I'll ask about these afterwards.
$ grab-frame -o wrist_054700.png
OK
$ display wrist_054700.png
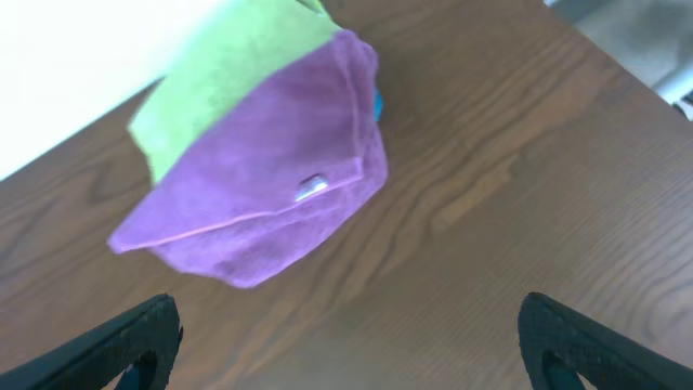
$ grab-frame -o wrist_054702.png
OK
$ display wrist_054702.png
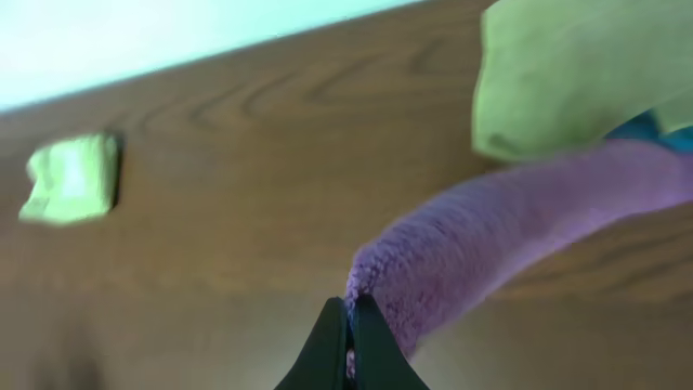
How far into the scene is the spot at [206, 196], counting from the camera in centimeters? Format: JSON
{"answer_cm": 47.8}

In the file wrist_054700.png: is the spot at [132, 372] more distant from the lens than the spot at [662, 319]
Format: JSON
{"answer": false}

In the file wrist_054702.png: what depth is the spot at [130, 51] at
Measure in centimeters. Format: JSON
{"answer_cm": 59.8}

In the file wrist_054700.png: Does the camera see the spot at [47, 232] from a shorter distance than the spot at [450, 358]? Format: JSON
{"answer": false}

